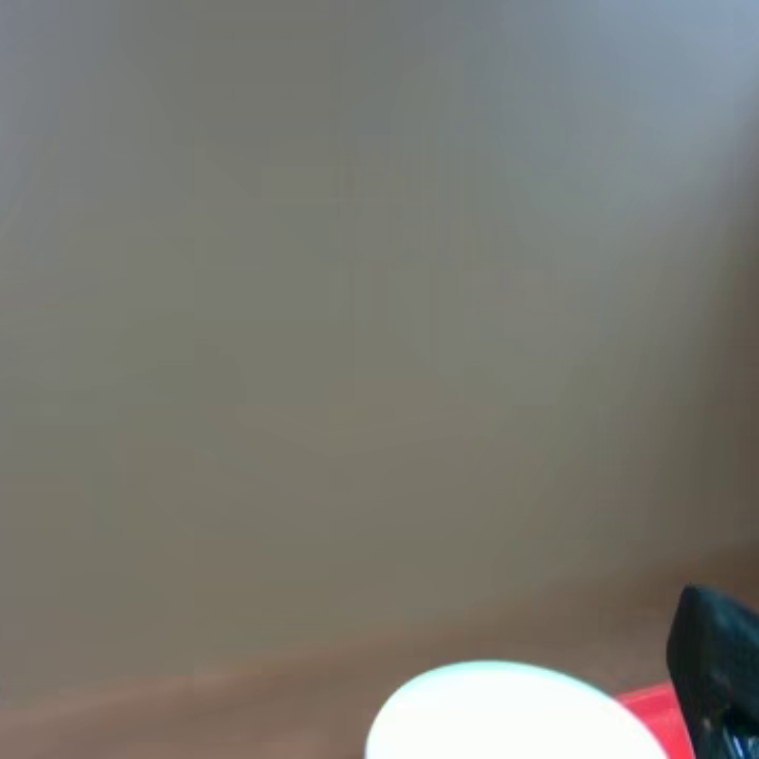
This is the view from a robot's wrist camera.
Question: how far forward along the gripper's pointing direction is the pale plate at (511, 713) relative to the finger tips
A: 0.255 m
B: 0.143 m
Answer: A

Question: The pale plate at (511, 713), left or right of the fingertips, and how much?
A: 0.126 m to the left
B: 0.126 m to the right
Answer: B

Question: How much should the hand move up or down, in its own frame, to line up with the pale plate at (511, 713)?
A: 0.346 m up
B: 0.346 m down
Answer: B

